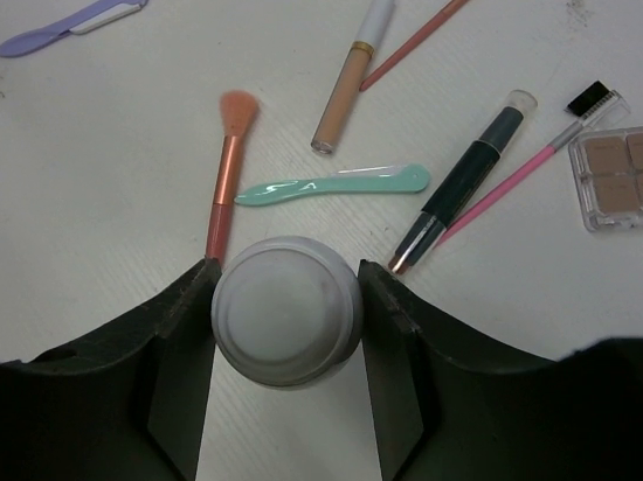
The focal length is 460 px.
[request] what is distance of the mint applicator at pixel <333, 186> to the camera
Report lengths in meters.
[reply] about 0.253 m
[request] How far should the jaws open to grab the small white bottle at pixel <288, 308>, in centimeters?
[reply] about 3.9 cm
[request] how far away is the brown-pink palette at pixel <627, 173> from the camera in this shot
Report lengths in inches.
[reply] about 9.1 in
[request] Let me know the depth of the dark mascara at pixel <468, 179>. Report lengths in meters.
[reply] about 0.236 m
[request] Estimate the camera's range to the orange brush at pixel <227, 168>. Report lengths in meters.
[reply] about 0.256 m
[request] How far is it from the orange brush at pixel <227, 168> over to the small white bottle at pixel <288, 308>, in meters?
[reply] about 0.155 m
